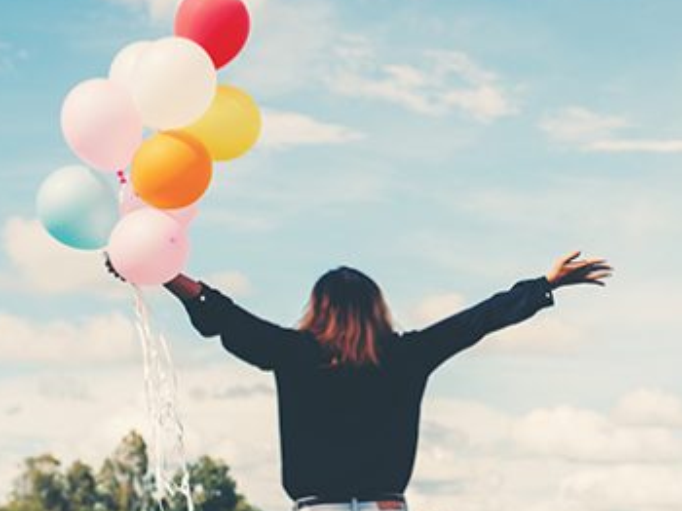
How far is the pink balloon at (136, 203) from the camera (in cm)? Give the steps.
Endpoints: (117, 197), (198, 212)
Physical size ≈ 36.4 cm
Apparent size = √((198 − 117)² + (212 − 197)²) = 82 px
Focal length ≈ 1230 px
Distance from the camera = focal length × physical size ÷ apparent size = 1230 × 36.4 ÷ 82 = 546.0 cm
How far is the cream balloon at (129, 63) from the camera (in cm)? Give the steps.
Endpoints: (145, 39), (120, 86)
Physical size ≈ 23.2 cm
Apparent size = √((145 − 120)² + (86 − 39)²) = 53 px
Distance from the camera = focal length × physical size ÷ apparent size = 1230 × 23.2 ÷ 53 = 538.4 cm
